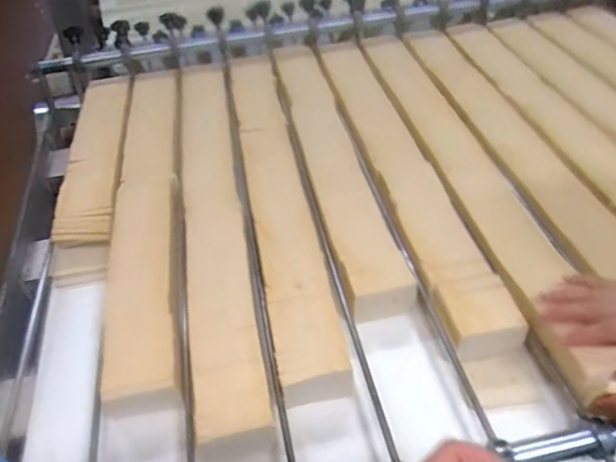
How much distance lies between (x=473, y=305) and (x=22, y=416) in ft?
1.700

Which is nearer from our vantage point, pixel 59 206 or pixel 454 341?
pixel 454 341

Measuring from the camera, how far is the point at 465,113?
87.6 centimetres

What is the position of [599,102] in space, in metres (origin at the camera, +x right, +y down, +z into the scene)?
(0.456, -0.201, 0.851)

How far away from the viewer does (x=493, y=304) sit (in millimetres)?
608

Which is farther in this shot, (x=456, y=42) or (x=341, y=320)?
(x=456, y=42)

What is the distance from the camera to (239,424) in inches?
20.51

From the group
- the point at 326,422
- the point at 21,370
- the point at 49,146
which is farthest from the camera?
the point at 49,146

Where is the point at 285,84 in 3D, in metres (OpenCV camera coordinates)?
(-0.039, -0.252, 0.934)

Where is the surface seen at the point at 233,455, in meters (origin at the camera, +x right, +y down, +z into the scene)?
(-0.075, 0.226, 0.546)

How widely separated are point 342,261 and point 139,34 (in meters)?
0.812

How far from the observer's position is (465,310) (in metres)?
0.603

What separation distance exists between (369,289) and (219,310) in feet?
0.571

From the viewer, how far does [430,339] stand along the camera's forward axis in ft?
2.091

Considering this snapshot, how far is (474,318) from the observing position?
59.5 centimetres

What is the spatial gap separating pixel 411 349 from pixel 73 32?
797 mm

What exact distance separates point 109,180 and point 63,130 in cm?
29.2

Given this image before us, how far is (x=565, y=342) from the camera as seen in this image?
0.533 meters

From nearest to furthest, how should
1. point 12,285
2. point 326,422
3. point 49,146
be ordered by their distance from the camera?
1. point 326,422
2. point 12,285
3. point 49,146

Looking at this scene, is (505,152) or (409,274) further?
(505,152)

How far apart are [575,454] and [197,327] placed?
0.397 metres

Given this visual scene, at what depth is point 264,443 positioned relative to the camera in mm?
553

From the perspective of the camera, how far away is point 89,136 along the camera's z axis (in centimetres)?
87.1
